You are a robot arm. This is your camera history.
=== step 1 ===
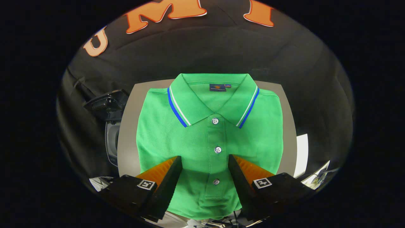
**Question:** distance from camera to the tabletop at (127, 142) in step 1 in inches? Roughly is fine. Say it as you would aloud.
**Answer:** Seven inches.

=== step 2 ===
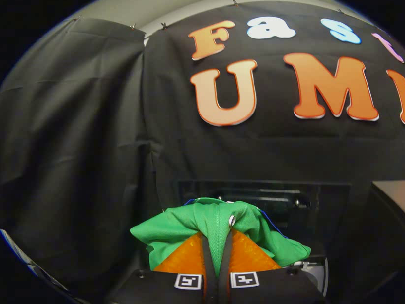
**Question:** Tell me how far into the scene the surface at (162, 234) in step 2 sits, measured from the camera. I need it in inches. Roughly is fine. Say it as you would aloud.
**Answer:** Five inches.

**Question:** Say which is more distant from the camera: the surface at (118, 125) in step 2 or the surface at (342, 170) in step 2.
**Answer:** The surface at (118, 125) in step 2.

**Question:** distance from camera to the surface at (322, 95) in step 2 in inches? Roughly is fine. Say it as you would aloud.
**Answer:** Eighteen inches.

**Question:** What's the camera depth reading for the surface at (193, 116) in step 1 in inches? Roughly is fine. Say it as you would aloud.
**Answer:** Six inches.

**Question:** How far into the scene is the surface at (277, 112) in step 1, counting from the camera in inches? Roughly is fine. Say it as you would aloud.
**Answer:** Seven inches.

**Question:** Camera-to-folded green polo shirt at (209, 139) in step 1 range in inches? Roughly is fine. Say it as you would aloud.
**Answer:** Six inches.

